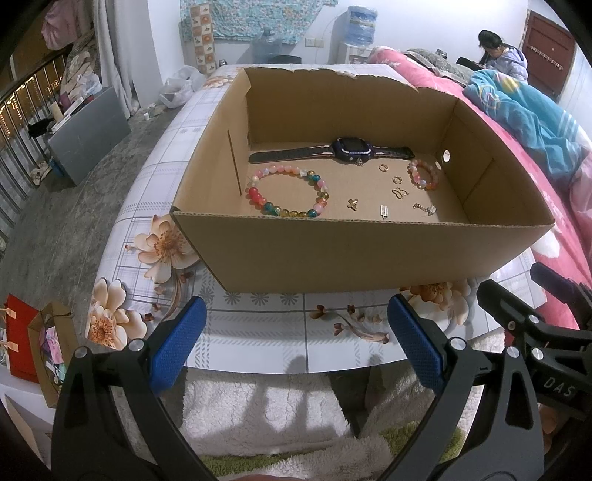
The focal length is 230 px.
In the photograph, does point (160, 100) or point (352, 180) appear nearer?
point (352, 180)

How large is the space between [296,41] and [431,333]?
88.23 inches

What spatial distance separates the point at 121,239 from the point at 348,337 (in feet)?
0.862

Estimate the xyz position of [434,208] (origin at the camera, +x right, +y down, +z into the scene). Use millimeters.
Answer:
(171, -34, 247)

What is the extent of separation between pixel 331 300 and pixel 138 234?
0.216 m

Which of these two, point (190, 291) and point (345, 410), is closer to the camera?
point (190, 291)

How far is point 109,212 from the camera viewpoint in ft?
2.582

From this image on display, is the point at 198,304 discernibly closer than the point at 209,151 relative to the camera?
Yes

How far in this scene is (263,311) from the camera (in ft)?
0.598

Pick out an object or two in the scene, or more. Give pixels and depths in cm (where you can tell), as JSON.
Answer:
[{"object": "large multicolour bead bracelet", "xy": [289, 191]}, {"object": "desk", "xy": [259, 326], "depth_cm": 17.5}, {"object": "cardboard box", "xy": [363, 255], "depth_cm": 12.6}, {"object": "small gold rings", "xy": [398, 180]}, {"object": "purple watch", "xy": [350, 149], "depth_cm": 27.6}]

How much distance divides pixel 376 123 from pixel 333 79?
0.090 meters

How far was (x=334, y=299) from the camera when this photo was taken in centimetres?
19.0

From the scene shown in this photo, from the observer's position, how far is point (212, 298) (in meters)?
0.185

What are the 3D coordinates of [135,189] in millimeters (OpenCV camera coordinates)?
(-223, -64, 250)

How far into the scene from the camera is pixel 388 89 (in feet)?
0.745

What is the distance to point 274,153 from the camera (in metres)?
0.282

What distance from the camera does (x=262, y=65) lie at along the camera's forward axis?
1.821 ft

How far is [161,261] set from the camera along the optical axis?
0.645 ft
